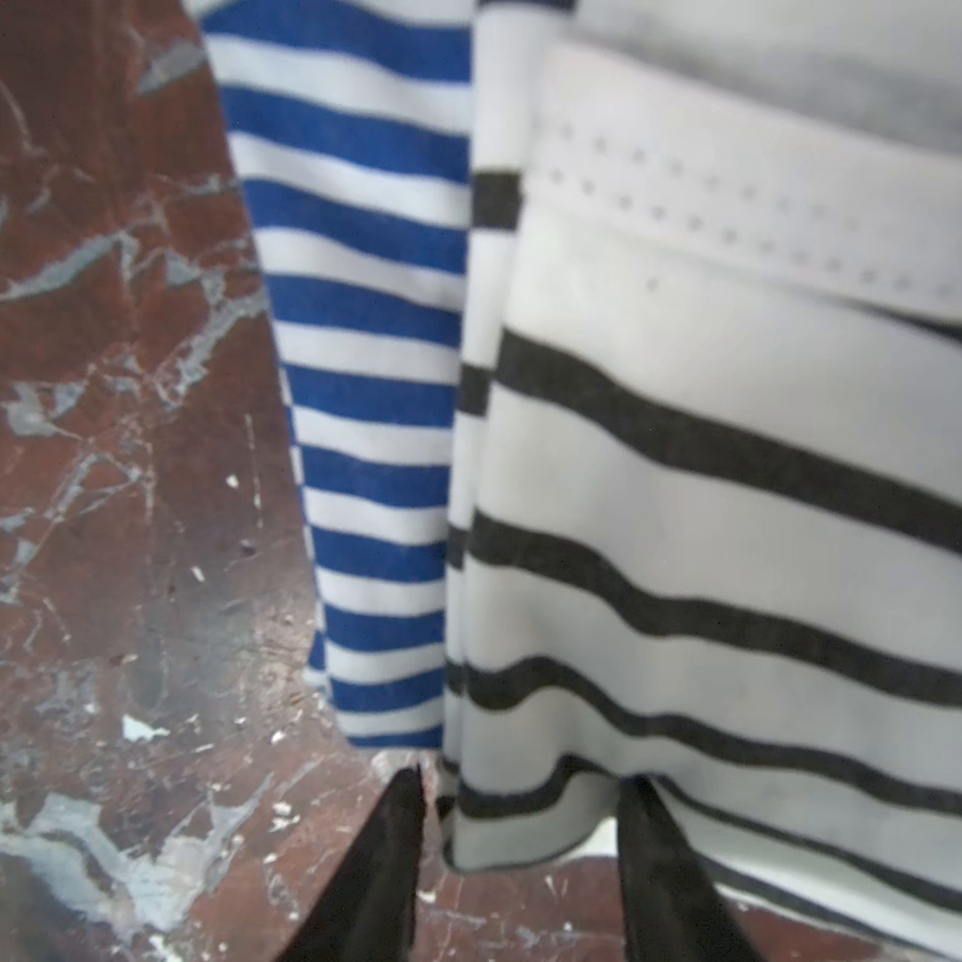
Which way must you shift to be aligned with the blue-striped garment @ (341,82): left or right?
left

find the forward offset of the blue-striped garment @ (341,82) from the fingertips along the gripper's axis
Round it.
1 cm

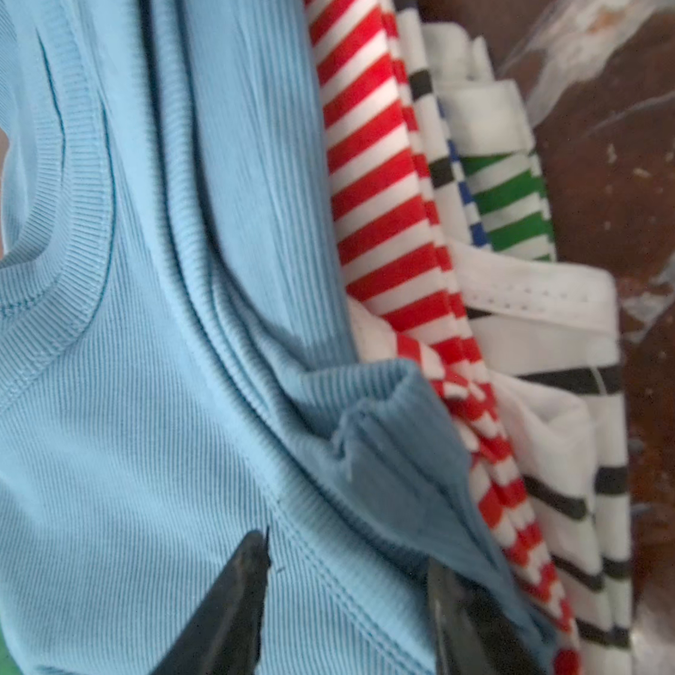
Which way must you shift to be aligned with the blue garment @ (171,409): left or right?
left

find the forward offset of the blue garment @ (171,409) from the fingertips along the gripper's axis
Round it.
4 cm

